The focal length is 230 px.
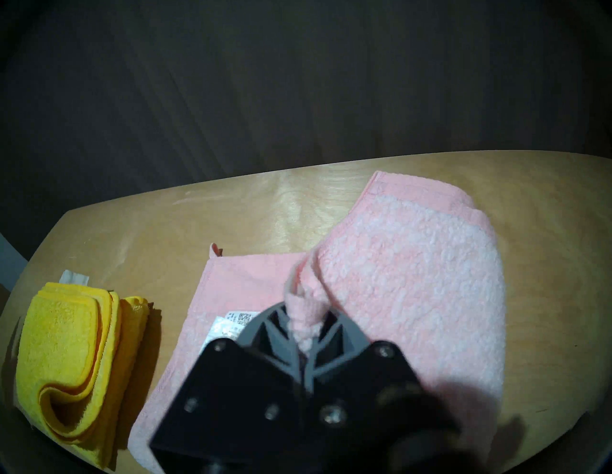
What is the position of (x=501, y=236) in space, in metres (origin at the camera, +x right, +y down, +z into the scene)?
(0.161, 0.001, 0.168)

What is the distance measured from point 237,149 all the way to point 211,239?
78.8cm

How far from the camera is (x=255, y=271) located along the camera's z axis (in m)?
0.205

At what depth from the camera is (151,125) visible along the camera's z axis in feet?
2.940

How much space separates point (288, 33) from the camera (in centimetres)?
59.3

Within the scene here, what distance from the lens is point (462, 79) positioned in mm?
567

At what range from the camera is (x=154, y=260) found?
0.263m

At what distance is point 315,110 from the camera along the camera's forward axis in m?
0.762

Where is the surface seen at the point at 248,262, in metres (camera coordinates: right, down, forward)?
(-0.051, 0.025, 0.215)

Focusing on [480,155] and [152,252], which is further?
[152,252]

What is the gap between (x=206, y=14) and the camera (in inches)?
22.48

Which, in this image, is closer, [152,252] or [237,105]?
[152,252]

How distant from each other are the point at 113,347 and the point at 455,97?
90.8 cm

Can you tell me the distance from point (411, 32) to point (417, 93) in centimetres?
17.6

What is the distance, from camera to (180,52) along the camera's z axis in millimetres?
667

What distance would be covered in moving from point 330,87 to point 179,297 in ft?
2.428

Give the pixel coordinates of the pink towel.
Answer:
(413, 281)

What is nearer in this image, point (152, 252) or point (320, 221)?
point (320, 221)
